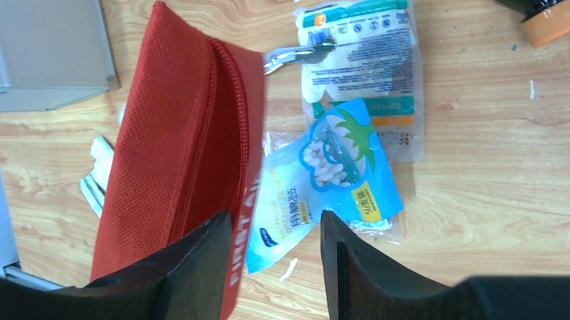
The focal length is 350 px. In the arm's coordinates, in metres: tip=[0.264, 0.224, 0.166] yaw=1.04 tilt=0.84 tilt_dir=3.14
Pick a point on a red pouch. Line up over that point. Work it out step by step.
Red pouch: pixel (186, 160)
Spot straight below the gripper: (355, 180)
Gap right in the image ≈ -0.025 m
Gap up in the image ≈ 0.026 m
Image right, in the arm's axes = (cos(yaw), sin(yaw)) = (cos(1.04), sin(1.04)) = (0.506, 0.862)
Image up, in the arm's axes = (-sin(yaw), cos(yaw)) = (-0.862, 0.506)
Move = gap right × image right + gap up × image up = -0.025 × (0.506, 0.862) + 0.026 × (-0.862, 0.506) = (-0.035, -0.008) m
Target = tip + move = (0.264, 0.224) + (-0.035, -0.008) = (0.229, 0.216) m
Length of the move = √((-0.035)² + (-0.008)²) = 0.036 m
Lined up to begin with (within 0.02 m)? 0.036 ≥ 0.02, so no
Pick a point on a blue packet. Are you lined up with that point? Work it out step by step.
Blue packet: pixel (328, 172)
Spot straight below the gripper: (355, 180)
Gap right in the image ≈ -0.021 m
Gap up in the image ≈ 0.003 m
Image right, in the arm's axes = (cos(yaw), sin(yaw)) = (cos(1.04), sin(1.04)) = (0.506, 0.862)
Image up, in the arm's axes = (-sin(yaw), cos(yaw)) = (-0.862, 0.506)
Move = gap right × image right + gap up × image up = -0.021 × (0.506, 0.862) + 0.003 × (-0.862, 0.506) = (-0.013, -0.017) m
Target = tip + move = (0.264, 0.224) + (-0.013, -0.017) = (0.251, 0.207) m
Length of the move = √((-0.013)² + (-0.017)²) = 0.021 m
Lined up (within 0.02 m)? 0.021 ≥ 0.02, so no
